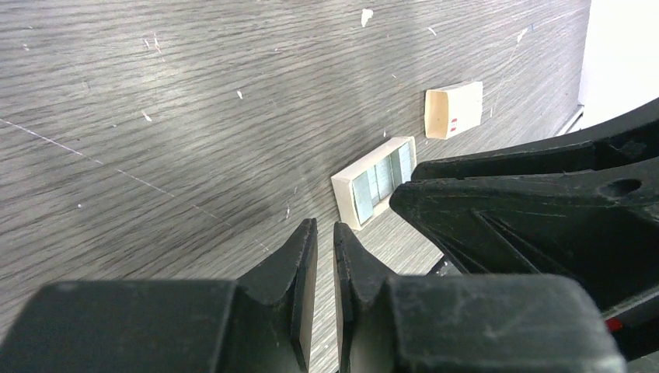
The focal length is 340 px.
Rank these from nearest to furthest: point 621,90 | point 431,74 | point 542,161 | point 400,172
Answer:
point 542,161 < point 400,172 < point 431,74 < point 621,90

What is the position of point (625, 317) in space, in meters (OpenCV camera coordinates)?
(0.100, 0.043, 0.112)

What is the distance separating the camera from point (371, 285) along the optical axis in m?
0.08

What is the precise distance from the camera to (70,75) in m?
0.09

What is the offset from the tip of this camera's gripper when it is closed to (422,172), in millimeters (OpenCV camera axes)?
(48, -26, 15)

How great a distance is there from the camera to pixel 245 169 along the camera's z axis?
136 millimetres

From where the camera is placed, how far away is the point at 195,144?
120 millimetres

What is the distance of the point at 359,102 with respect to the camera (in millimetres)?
176

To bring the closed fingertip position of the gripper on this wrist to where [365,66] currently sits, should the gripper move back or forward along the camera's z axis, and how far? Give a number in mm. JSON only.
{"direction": "forward", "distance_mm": 25}

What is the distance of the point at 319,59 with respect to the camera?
0.15m

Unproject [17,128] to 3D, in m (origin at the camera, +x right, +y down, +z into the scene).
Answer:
(-0.081, -0.016, 0.086)

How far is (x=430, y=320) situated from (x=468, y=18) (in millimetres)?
268

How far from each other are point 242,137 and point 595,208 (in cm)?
12.1

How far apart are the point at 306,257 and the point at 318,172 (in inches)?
2.72

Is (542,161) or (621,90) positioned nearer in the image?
(542,161)

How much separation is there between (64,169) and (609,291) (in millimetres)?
168

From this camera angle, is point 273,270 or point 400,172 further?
point 400,172

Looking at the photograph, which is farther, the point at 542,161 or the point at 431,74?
the point at 431,74

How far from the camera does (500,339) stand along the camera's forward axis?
0.03 meters

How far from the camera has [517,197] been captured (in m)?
0.11

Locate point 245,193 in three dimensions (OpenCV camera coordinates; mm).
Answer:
(-34, 2, 138)

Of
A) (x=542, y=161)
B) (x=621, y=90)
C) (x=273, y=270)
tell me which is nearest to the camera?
(x=273, y=270)

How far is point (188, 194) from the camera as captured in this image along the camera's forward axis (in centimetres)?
12.1

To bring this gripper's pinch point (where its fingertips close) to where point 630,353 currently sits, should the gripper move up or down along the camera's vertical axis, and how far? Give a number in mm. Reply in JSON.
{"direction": "down", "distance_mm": 36}

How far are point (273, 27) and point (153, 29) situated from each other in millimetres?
47

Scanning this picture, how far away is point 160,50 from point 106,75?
0.060 feet

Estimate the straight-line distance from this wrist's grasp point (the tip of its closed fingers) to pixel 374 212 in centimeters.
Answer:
4.7
